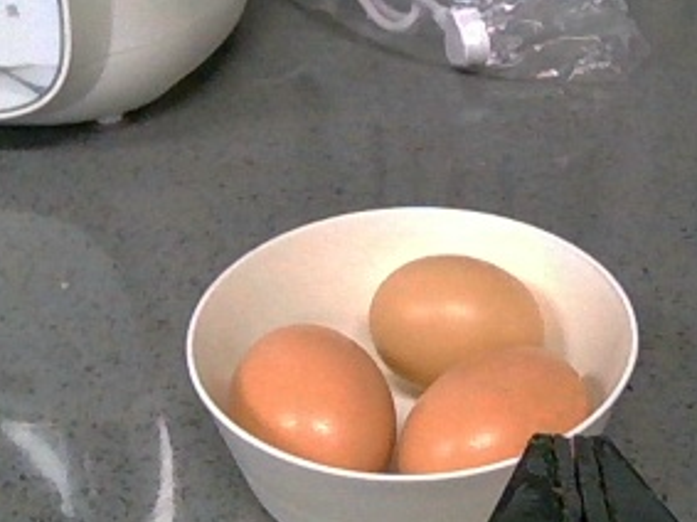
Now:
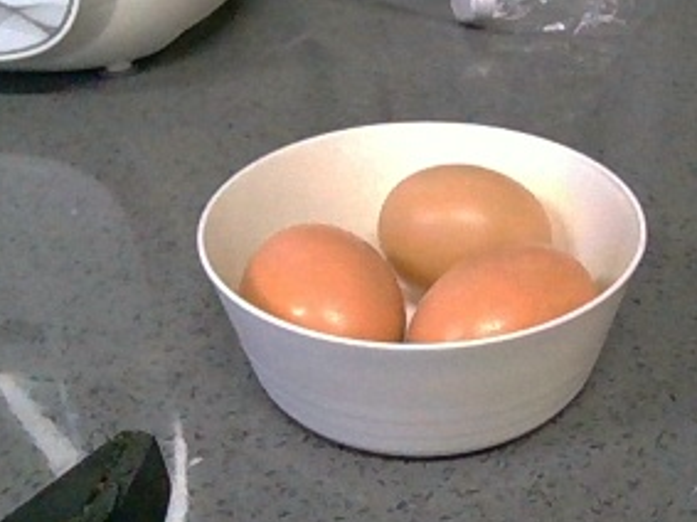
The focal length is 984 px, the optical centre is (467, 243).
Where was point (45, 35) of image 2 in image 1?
[35, 95]
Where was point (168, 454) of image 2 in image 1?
out of view
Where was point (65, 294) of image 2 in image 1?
[55, 380]
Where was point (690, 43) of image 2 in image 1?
[685, 89]
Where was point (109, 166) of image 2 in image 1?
[100, 232]
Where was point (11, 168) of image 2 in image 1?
[1, 235]
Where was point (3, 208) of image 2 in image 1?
out of view
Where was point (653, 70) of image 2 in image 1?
[648, 120]
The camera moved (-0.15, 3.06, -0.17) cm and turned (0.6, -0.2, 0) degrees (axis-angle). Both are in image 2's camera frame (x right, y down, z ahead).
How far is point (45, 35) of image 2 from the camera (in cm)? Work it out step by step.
In image 1: (35, 95)
Lens distortion: small
Without the rotation = (35, 95) rotated by (-0.6, 0.2, 0) degrees = (40, 106)
Parallax in y = 106 − 35 = 71 px
Pixels from centre = 106 − 243 = -137 px
Depth = (focal length × move down − pixels from centre × move ahead) / parallax = (984 × 3.06 − (-137) × (-0.17)) / 71 = (3011.04 − 23.29) / 71 = 2987.75 / 71 = 42.1 cm
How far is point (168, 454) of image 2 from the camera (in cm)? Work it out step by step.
In image 1: out of view, so can't triangulate
Depth ≈ 25.2 cm
